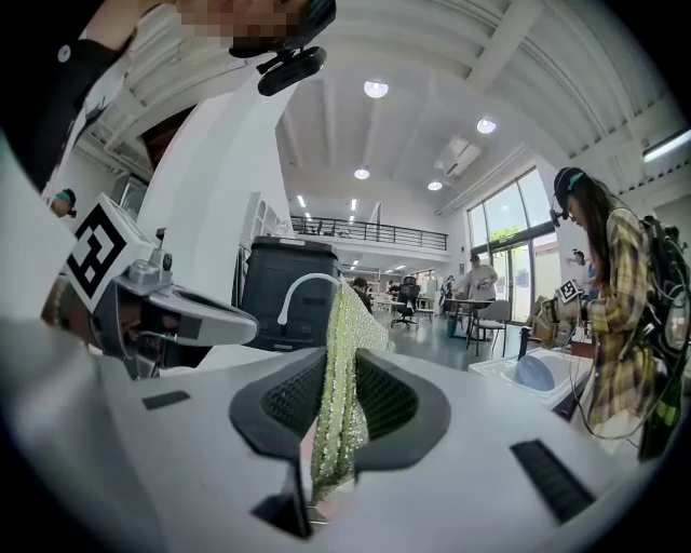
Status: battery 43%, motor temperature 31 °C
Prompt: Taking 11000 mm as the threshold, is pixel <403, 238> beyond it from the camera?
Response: nope

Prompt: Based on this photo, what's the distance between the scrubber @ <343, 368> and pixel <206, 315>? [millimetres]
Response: around 111 mm

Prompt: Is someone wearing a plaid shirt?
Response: Yes, on the right.

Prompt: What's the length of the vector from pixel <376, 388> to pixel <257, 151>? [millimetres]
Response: around 1010 mm

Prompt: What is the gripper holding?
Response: It is holding a pale green, sparkly, textured piece that looks like a cloth or sponge.

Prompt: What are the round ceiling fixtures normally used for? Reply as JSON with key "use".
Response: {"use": "lighting the room"}

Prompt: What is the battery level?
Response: 43%

